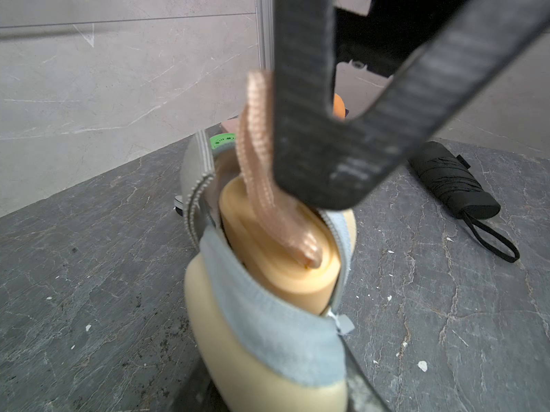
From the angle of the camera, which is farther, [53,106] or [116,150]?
[116,150]

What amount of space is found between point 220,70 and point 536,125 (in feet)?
2.329

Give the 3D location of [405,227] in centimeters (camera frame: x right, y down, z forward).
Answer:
(17.3, 2.6, 30.7)

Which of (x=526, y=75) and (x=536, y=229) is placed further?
(x=526, y=75)

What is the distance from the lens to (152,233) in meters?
0.321

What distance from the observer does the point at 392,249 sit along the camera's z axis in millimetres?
281

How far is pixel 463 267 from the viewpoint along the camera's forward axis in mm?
258

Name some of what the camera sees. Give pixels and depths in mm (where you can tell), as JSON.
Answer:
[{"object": "black umbrella", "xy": [454, 182], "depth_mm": 327}, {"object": "cream umbrella", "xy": [268, 282]}]

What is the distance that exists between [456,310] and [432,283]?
29 mm

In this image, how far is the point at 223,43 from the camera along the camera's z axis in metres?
0.598

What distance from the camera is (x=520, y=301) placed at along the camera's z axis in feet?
0.744

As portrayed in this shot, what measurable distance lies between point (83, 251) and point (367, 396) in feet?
1.190

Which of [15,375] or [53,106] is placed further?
[53,106]

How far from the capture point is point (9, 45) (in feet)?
1.069

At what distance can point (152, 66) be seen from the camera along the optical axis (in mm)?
481

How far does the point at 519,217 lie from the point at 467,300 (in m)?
0.178

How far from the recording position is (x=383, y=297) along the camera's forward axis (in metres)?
0.236

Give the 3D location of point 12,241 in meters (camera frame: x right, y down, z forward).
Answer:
(-0.364, 0.045, 0.322)
